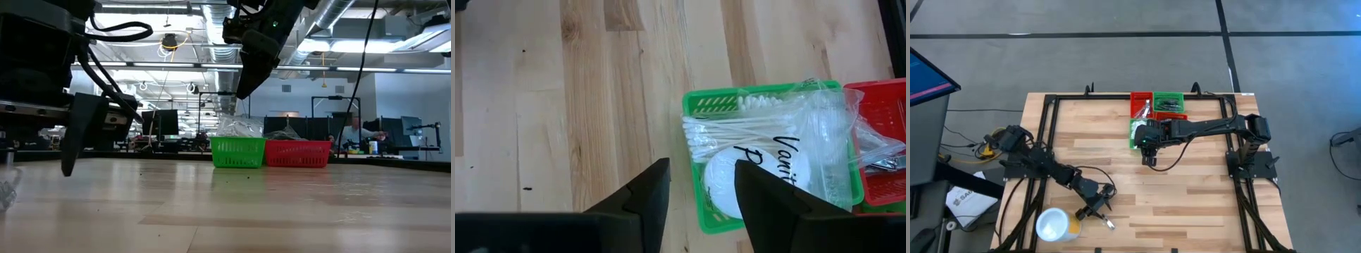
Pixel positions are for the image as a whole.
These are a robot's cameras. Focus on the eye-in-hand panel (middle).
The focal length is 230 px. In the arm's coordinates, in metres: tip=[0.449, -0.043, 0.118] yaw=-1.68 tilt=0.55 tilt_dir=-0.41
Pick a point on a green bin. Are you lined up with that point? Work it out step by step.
Green bin: at (695, 106)
Where the gripper would land: (669, 165)
Gap right in the picture ≈ 0.015 m
Gap up in the picture ≈ 0.049 m
Picture right, in the arm's axes = (cos(yaw), sin(yaw)) = (cos(-1.68), sin(-1.68)) = (-0.109, -0.994)
Picture up, in the arm's axes = (-sin(yaw), cos(yaw)) = (0.994, -0.109)
Move = gap right * picture right + gap up * picture up = 0.015 * (-0.109, -0.994) + 0.049 * (0.994, -0.109) = (0.047, -0.020) m
Goal = tip + move = (0.449, -0.043) + (0.047, -0.020) = (0.496, -0.063) m
Length of the move = sqrt(0.047^2 + (-0.020)^2) = 0.051 m
Lined up (within 0.02 m)? 0.051 >= 0.02, so no
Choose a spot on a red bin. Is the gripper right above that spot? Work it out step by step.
Red bin: at (883, 105)
Where the gripper would land: (669, 165)
Gap right in the picture ≈ 0.267 m
Gap up in the picture ≈ 0.073 m
Picture right, in the arm's axes = (cos(yaw), sin(yaw)) = (cos(-1.68), sin(-1.68)) = (-0.109, -0.994)
Picture up, in the arm's axes = (-sin(yaw), cos(yaw)) = (0.994, -0.109)
Move = gap right * picture right + gap up * picture up = 0.267 * (-0.109, -0.994) + 0.073 * (0.994, -0.109) = (0.043, -0.273) m
Goal = tip + move = (0.449, -0.043) + (0.043, -0.273) = (0.492, -0.316) m
Length of the move = sqrt(0.043^2 + (-0.273)^2) = 0.276 m
Lined up (within 0.02 m)? 0.276 >= 0.02, so no
